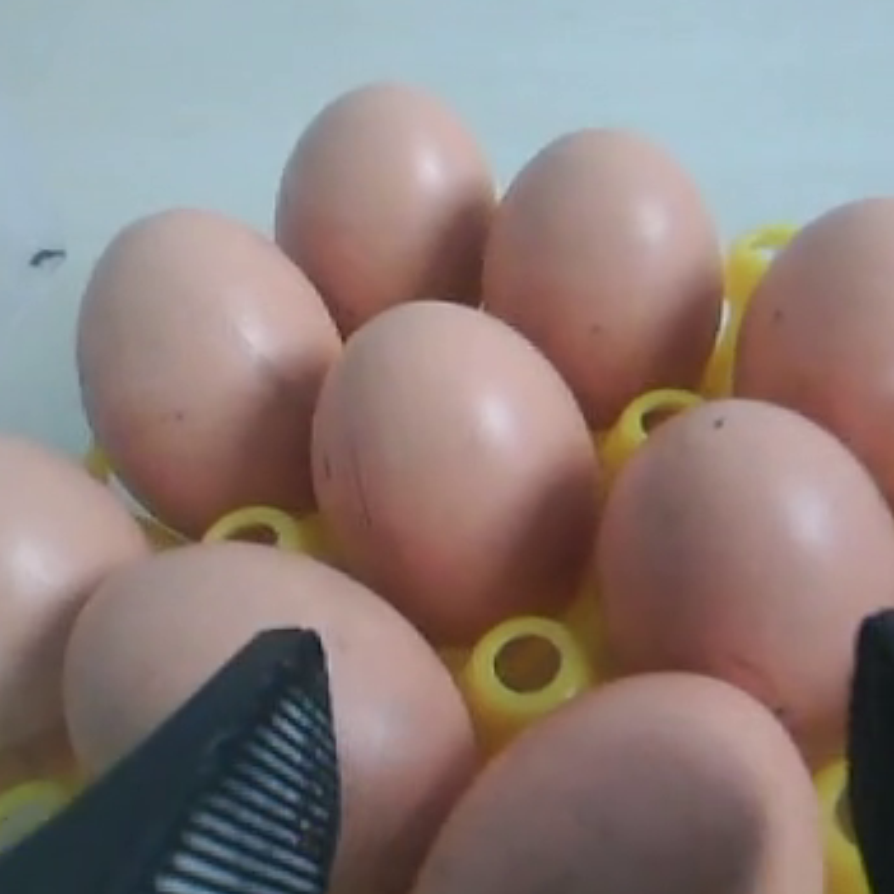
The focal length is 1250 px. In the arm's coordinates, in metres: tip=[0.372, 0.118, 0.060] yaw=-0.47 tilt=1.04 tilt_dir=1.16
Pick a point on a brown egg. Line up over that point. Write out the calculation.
Brown egg: at (620, 887)
Going straight down, the gripper lands at: (601, 782)
Error right in the image ≈ 0.002 m
Error up in the image ≈ -0.010 m
Image right, in the arm's axes = (cos(yaw), sin(yaw)) = (cos(-0.47), sin(-0.47)) = (0.892, -0.453)
Image up, in the arm's axes = (-sin(yaw), cos(yaw)) = (0.453, 0.892)
Move = error right × image right + error up × image up = 0.002 × (0.892, -0.453) + (-0.010) × (0.453, 0.892) = (-0.003, -0.010) m
New position = tip + move = (0.372, 0.118) + (-0.003, -0.010) = (0.369, 0.108) m
Length of the move = √((-0.003)² + (-0.010)²) = 0.010 m
Lined up to begin with (within 0.02 m)? 0.010 < 0.02, so yes
